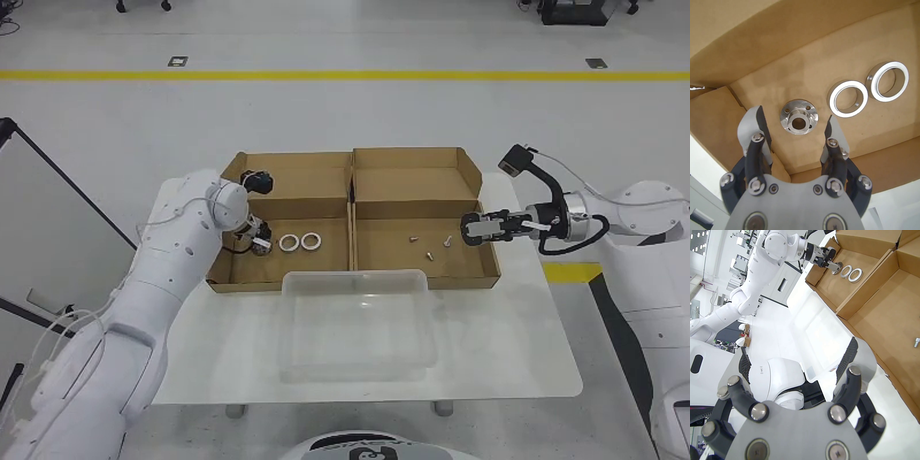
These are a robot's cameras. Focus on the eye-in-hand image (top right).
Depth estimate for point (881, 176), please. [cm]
Somewhere near 16.1 cm.
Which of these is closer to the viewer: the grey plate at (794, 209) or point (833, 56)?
That would be the grey plate at (794, 209).
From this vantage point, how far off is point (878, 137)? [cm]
Approximately 18.3 cm.
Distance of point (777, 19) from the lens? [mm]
About 71 mm from the camera.
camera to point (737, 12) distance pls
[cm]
Depth: 6.0 cm.
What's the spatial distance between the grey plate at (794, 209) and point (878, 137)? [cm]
~18.7 cm
